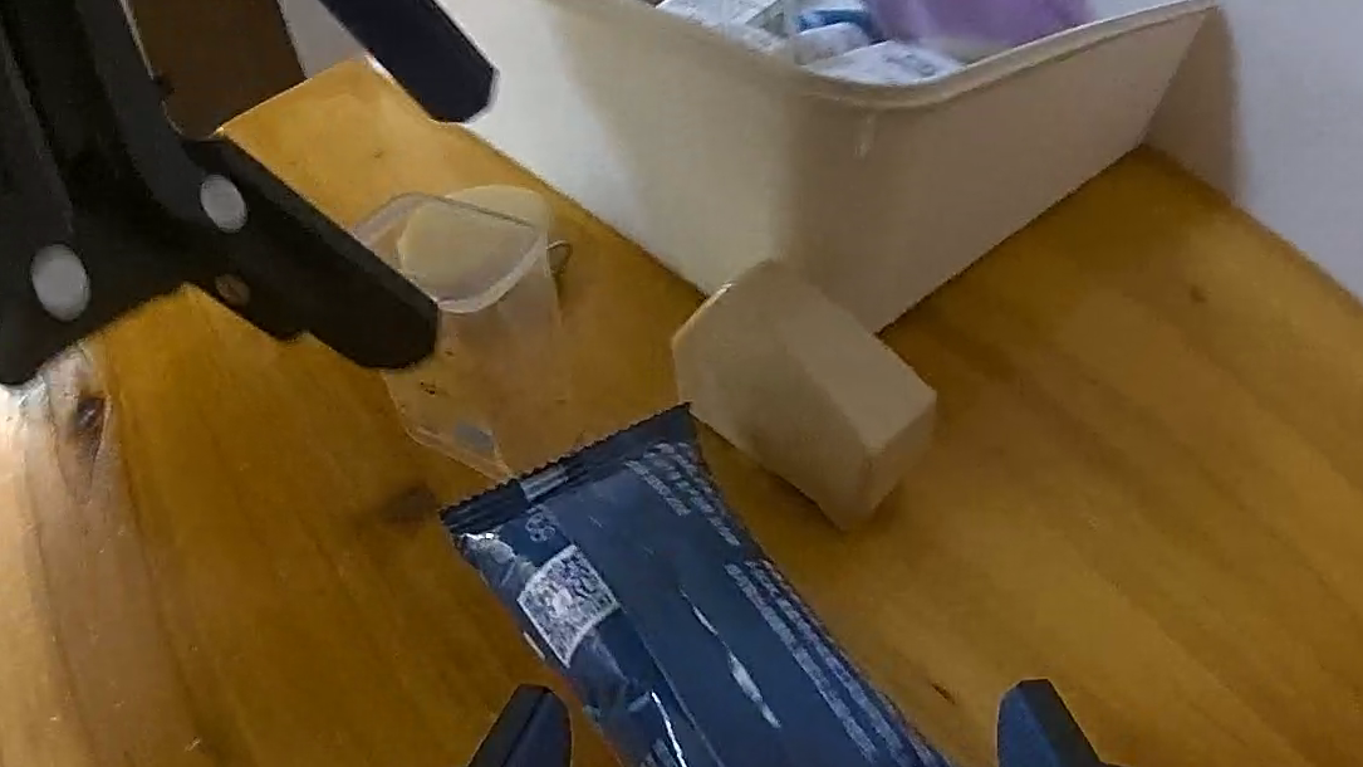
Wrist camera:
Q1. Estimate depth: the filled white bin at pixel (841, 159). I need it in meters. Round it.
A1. Approx. 0.15 m.

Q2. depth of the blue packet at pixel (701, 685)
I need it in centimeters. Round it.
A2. Approx. 13 cm.

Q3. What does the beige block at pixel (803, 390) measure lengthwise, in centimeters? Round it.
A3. Approx. 6 cm.

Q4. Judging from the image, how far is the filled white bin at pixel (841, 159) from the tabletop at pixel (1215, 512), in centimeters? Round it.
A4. Approx. 13 cm.

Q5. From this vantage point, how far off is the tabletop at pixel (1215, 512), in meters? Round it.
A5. Approx. 0.18 m.

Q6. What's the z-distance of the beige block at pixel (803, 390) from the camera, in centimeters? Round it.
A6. Approx. 16 cm.

